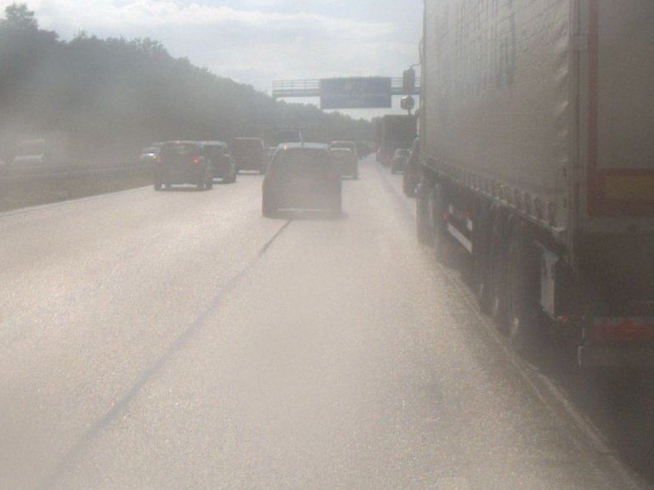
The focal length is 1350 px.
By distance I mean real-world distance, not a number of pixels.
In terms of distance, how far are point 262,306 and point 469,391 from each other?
4420 mm

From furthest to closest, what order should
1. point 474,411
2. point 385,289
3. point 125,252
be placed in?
point 125,252 > point 385,289 > point 474,411

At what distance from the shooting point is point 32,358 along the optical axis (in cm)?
961

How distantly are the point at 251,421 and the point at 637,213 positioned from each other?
2324 mm

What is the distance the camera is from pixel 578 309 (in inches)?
284

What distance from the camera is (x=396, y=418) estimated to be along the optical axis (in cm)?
765

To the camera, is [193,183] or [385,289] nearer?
[385,289]

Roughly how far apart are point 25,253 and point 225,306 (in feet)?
20.3

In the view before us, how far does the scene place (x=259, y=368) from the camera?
30.3 ft

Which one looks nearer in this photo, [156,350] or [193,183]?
[156,350]

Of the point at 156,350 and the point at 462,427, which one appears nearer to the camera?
the point at 462,427

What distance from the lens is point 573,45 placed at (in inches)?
284

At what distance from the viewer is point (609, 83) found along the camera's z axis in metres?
7.18

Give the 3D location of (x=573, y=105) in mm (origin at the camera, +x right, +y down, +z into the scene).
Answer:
(1327, -722, 7403)

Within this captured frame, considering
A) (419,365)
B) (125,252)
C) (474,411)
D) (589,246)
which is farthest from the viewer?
(125,252)

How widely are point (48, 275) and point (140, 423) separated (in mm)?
8648

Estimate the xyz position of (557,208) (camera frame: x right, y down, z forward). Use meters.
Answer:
(1.37, -0.22, 8.25)

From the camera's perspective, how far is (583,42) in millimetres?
7446

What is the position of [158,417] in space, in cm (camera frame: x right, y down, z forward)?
(-95, 92, 763)

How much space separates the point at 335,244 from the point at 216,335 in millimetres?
10127

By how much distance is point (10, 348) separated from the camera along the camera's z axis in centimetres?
1000

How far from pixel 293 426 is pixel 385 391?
1244 mm

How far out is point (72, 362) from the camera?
948 cm
